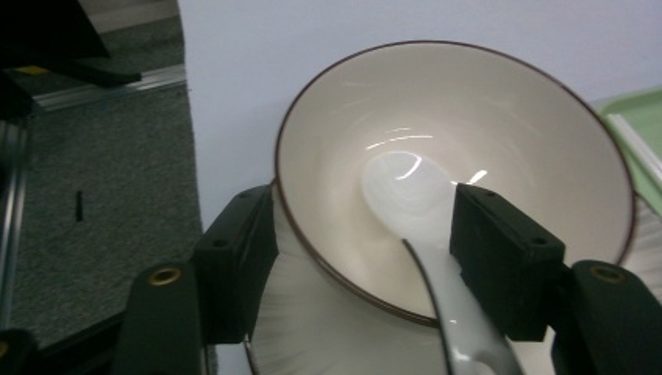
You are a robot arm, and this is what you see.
What distance separates the white spoon at (405,194) from the spot at (239,330)? In centimeters, please.
Answer: 11.5
Estimate the distance that separates the spot at (67,302) and the spot at (530,133). In centimeters, please.
Answer: 108.9
Estimate the true distance between the spot at (199,80) and the spot at (133,25). In centimeters, please.
Answer: 143.6
Is the white spoon at (405,194) or the spot at (199,80) the nearer one?
Answer: white spoon at (405,194)
i need the depth for the spot at (270,278)
In centimeters, please.
Answer: 15.0
How far is the spot at (67,302) from where the picture was taken? In centimeters, please.
Answer: 85.8
Depth-wise, which is further back, the spot at (133,25) or the spot at (530,133)?
Answer: spot at (133,25)
